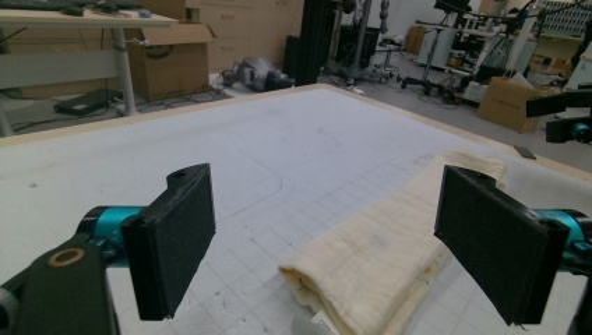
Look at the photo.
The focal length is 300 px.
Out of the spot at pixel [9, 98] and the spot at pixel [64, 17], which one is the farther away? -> Measured from the camera, the farther of the spot at pixel [9, 98] and the spot at pixel [64, 17] is the spot at pixel [9, 98].
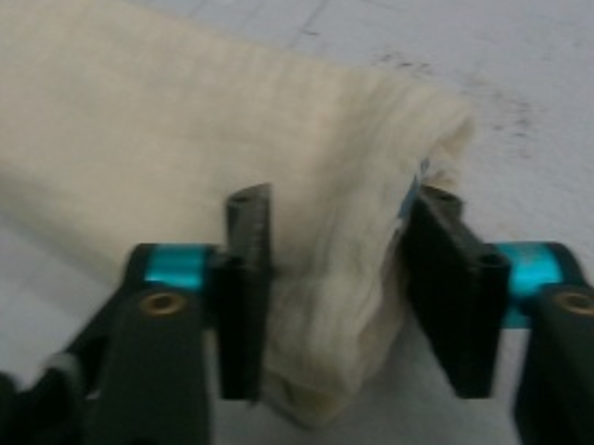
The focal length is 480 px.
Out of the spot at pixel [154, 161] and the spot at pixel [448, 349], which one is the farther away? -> Measured from the camera, the farther of the spot at pixel [154, 161] and the spot at pixel [448, 349] is the spot at pixel [154, 161].
